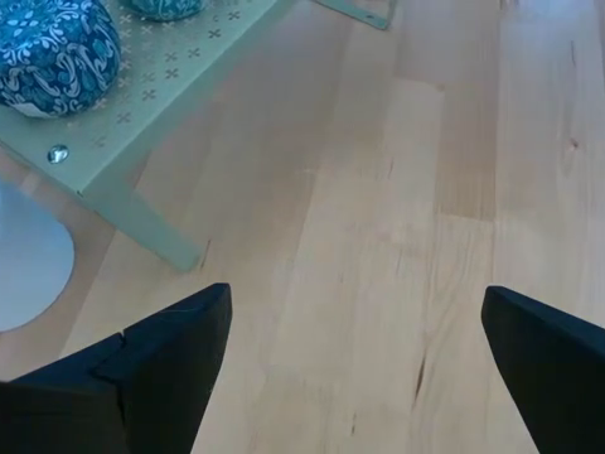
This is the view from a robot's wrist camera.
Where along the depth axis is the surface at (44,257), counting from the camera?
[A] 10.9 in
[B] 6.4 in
A

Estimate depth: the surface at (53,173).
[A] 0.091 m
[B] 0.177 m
B

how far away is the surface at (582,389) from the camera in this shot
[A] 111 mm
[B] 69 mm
B

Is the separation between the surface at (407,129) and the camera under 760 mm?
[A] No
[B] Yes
B

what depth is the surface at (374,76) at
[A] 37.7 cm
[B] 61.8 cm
A

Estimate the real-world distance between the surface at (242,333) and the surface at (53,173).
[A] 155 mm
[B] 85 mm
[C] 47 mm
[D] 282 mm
A

